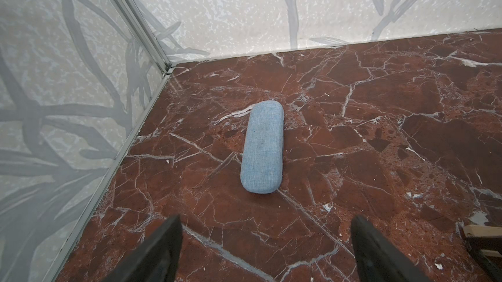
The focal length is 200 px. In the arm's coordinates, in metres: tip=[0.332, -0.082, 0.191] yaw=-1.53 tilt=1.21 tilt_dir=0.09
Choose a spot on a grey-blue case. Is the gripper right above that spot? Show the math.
Grey-blue case: at (263, 151)
Going straight down, the gripper lands at: (288, 275)
Offset right in the image ≈ -0.024 m
Offset up in the image ≈ 0.136 m
Image right, in the arm's axes = (cos(yaw), sin(yaw)) = (cos(-1.53), sin(-1.53)) = (0.041, -0.999)
Image up, in the arm's axes = (-sin(yaw), cos(yaw)) = (0.999, 0.041)
Move = offset right × image right + offset up × image up = -0.024 × (0.041, -0.999) + 0.136 × (0.999, 0.041) = (0.135, 0.030) m
Goal = tip + move = (0.332, -0.082) + (0.135, 0.030) = (0.467, -0.052) m
Distance to move = √(0.135² + 0.030²) = 0.138 m
Lined up (within 0.02 m)? 0.138 ≥ 0.02, so no
